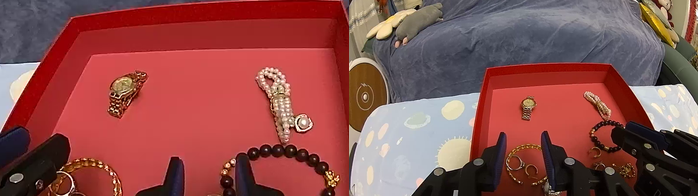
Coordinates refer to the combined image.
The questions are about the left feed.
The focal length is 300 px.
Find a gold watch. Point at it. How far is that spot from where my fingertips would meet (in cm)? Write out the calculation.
Where the fingertips would meet: at (210, 169), depth ~ 12.9 cm
Gold watch: at (126, 90), depth ~ 22.9 cm
Forward = object depth - fingertip depth = 22.9 - 12.9 = 10.0 cm
Right of the fingertips ~ -6.5 cm
Down from the fingertips ~ -3.4 cm
Straight-line distance = sqrt(forward**2 + right**2 + down**2) = sqrt(10.0**2 + (-6.5)**2 + (-3.4)**2) = 12.4 cm
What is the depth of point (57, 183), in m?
0.195
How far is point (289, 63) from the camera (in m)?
0.235
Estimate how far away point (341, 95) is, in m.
0.205
